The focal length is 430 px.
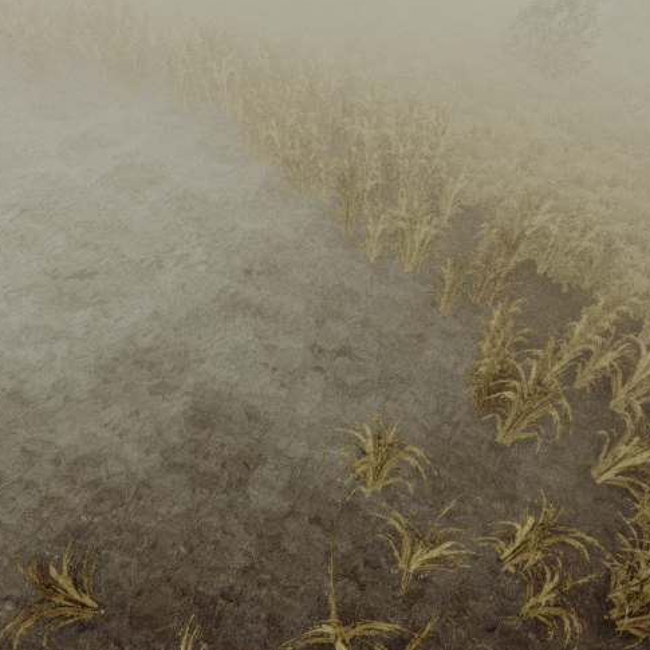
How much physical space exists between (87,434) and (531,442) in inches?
245

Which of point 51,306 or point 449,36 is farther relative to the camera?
point 449,36

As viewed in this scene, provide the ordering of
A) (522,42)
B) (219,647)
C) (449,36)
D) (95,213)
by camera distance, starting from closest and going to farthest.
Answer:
(219,647) < (95,213) < (522,42) < (449,36)

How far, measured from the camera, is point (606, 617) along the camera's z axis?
4.85 m

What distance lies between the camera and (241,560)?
5.32 m

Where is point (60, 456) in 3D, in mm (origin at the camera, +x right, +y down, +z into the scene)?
(-3426, 1694, 6148)

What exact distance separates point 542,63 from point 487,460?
15.2 meters

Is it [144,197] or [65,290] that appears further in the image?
[144,197]

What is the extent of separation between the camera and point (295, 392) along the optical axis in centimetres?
671

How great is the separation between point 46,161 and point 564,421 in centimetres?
1226

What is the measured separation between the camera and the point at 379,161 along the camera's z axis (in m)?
8.37

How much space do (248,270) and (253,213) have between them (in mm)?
1756

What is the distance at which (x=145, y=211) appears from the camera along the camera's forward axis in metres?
9.45

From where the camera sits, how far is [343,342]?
23.9 ft

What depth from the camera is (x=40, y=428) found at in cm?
640

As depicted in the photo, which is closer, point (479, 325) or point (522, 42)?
point (479, 325)

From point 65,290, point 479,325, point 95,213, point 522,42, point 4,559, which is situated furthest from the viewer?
point 522,42

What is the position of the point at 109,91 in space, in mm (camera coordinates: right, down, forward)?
(-6318, -6932, 12888)

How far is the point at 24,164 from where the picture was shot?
34.4 feet

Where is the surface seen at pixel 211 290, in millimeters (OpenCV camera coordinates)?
(-2035, -663, 8022)

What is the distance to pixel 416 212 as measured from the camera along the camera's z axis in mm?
7516

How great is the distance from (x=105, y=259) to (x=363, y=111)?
22.0 feet

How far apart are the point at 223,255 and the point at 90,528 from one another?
490cm
